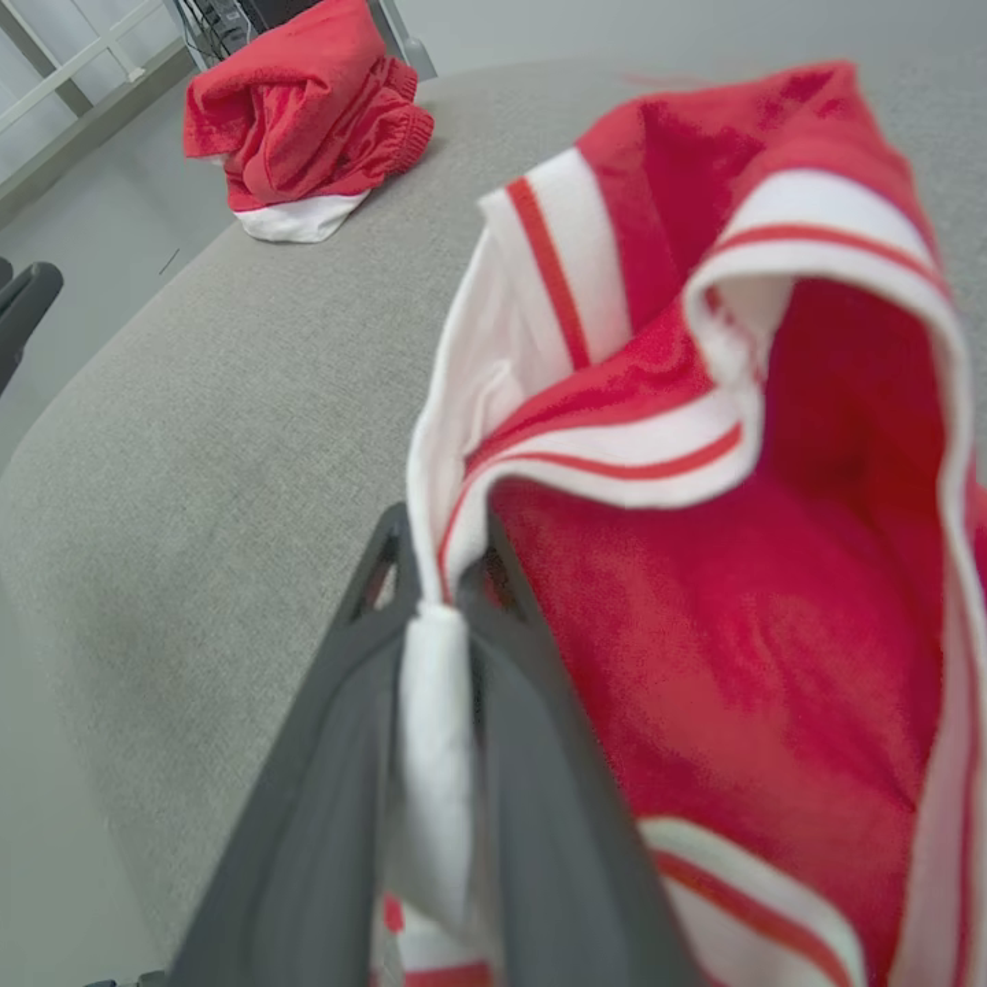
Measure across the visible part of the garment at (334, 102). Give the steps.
Actual size ≈ 13.5 cm
Edges: (226, 183), (394, 59)
Size in pixels = sqrt((394 - 226)^2 + (183 - 59)^2) = 209 px
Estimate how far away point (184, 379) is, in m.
0.387
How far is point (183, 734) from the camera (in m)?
0.246
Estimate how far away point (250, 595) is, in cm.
26.4
